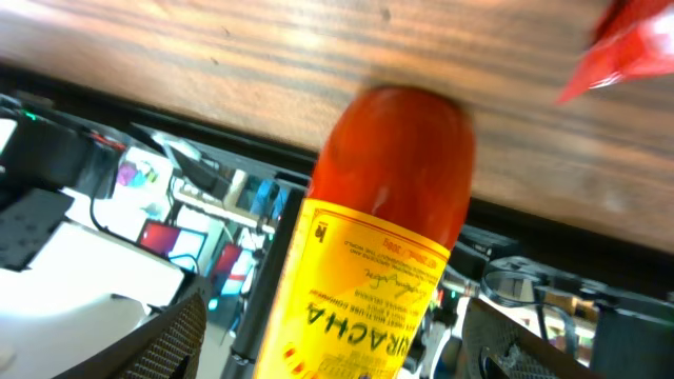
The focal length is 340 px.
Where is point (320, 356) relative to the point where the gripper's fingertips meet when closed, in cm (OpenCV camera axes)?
(-0.4, 2.2, 2.0)

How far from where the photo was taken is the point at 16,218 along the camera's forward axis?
0.273 m

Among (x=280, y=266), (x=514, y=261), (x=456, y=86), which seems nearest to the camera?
(x=456, y=86)

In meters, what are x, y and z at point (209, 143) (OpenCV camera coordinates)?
(-0.094, -0.034, 0.258)

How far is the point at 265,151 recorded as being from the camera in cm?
24.9

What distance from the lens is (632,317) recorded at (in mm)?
199

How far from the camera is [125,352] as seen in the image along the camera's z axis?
0.062 metres

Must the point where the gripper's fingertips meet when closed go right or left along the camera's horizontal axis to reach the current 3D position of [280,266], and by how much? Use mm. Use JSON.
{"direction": "left", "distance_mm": 38}

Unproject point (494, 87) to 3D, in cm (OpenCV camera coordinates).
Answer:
(5.1, -3.2, 10.7)

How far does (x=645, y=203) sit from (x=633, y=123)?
6.9 centimetres

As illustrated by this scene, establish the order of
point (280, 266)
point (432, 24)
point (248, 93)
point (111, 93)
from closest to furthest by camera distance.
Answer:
point (432, 24) → point (248, 93) → point (280, 266) → point (111, 93)

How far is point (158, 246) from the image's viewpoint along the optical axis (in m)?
1.383

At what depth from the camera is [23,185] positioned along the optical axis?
0.284m

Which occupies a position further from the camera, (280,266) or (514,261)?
(280,266)

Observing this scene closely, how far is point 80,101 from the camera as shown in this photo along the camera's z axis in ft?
0.962

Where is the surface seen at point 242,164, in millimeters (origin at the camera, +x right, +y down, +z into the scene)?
(-73, -19, 275)

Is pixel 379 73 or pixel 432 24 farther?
pixel 379 73

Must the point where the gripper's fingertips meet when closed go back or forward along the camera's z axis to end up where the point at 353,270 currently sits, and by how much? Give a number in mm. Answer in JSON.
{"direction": "forward", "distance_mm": 20}

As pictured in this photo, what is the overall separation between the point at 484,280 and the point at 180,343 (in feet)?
0.760

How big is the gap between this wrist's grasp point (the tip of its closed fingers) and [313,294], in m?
0.025

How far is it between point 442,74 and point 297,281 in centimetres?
8.6

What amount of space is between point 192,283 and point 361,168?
444mm

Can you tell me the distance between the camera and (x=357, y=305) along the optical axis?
4.50 inches

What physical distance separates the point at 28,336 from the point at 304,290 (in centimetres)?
292.0

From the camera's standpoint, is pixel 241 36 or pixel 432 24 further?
pixel 241 36

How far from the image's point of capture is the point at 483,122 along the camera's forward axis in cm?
12.8

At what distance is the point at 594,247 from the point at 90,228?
0.421m
